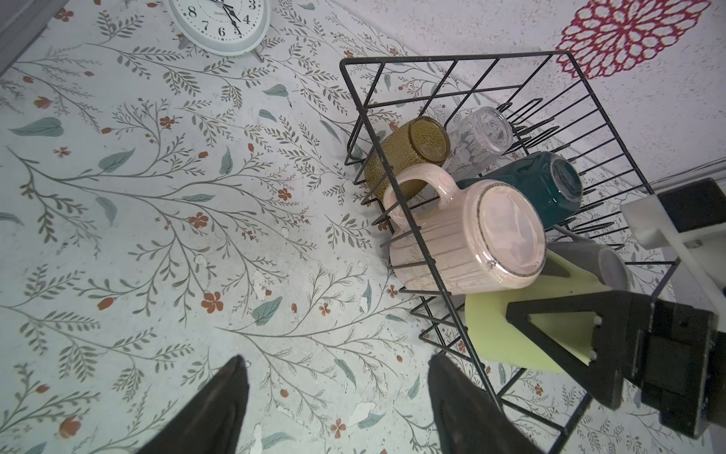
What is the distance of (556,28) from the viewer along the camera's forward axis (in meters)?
0.41

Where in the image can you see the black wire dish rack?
[452, 61]

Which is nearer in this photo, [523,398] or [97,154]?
[97,154]

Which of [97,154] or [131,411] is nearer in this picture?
[131,411]

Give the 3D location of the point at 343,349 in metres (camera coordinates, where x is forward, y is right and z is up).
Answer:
(0.260, -0.002, -0.120)

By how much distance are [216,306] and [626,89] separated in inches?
29.44

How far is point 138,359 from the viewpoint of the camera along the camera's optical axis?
0.20m

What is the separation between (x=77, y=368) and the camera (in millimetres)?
190

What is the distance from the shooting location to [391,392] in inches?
10.42

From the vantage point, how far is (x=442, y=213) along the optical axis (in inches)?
8.67

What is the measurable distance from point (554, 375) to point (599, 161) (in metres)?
0.48

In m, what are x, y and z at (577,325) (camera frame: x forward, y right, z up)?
(0.171, 0.157, -0.064)

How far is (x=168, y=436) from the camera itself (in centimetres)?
6.1

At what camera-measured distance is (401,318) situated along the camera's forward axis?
0.29 meters

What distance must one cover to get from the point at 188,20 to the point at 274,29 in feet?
0.40

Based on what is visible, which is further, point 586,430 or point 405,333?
point 586,430

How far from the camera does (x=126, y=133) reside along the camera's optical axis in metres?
0.25

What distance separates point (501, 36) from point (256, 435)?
61.3 cm
